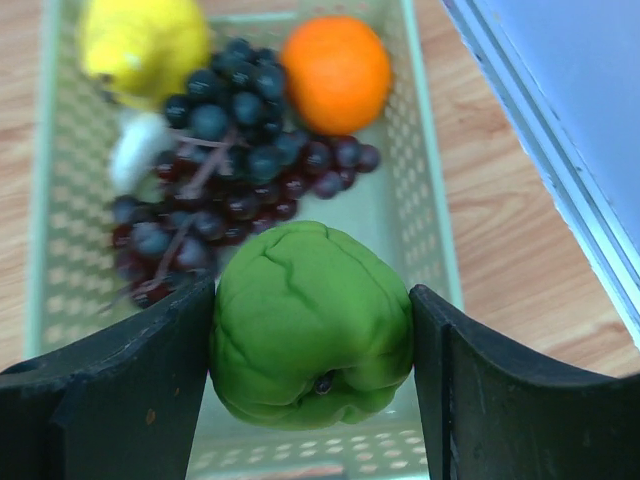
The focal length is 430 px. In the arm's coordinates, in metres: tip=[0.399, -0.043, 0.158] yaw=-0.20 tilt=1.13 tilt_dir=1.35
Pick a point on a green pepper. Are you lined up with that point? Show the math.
Green pepper: at (310, 340)
Going straight down, the gripper lands at: (311, 289)
Error right in the image ≈ 0.000 m
Error up in the image ≈ -0.018 m
Image right, in the arm's axes = (cos(yaw), sin(yaw)) = (cos(-0.20), sin(-0.20)) = (0.980, -0.199)
Image up, in the arm's axes = (-sin(yaw), cos(yaw)) = (0.199, 0.980)
Move = error right × image right + error up × image up = 0.000 × (0.980, -0.199) + (-0.018) × (0.199, 0.980) = (-0.004, -0.018) m
Target = tip + move = (0.399, -0.043) + (-0.004, -0.018) = (0.395, -0.061) m
Distance to move = √((-0.004)² + (-0.018)²) = 0.018 m
Lined up (within 0.02 m)? 0.018 < 0.02, so yes
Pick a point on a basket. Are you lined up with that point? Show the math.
Basket: at (390, 210)
Going straight down, the gripper lands at: (311, 289)
Error right in the image ≈ 0.053 m
Error up in the image ≈ 0.072 m
Image right, in the arm's axes = (cos(yaw), sin(yaw)) = (cos(-0.20), sin(-0.20)) = (0.980, -0.199)
Image up, in the arm's axes = (-sin(yaw), cos(yaw)) = (0.199, 0.980)
Move = error right × image right + error up × image up = 0.053 × (0.980, -0.199) + 0.072 × (0.199, 0.980) = (0.066, 0.060) m
Target = tip + move = (0.399, -0.043) + (0.066, 0.060) = (0.465, 0.017) m
Distance to move = √(0.066² + 0.060²) = 0.089 m
Lined up (within 0.02 m)? 0.089 ≥ 0.02, so no
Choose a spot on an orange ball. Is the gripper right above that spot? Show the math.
Orange ball: at (334, 57)
Going straight down, the gripper lands at: (311, 289)
Error right in the image ≈ 0.012 m
Error up in the image ≈ 0.145 m
Image right, in the arm's axes = (cos(yaw), sin(yaw)) = (cos(-0.20), sin(-0.20)) = (0.980, -0.199)
Image up, in the arm's axes = (-sin(yaw), cos(yaw)) = (0.199, 0.980)
Move = error right × image right + error up × image up = 0.012 × (0.980, -0.199) + 0.145 × (0.199, 0.980) = (0.041, 0.140) m
Target = tip + move = (0.399, -0.043) + (0.041, 0.140) = (0.440, 0.097) m
Distance to move = √(0.041² + 0.140²) = 0.146 m
Lined up (within 0.02 m)? 0.146 ≥ 0.02, so no
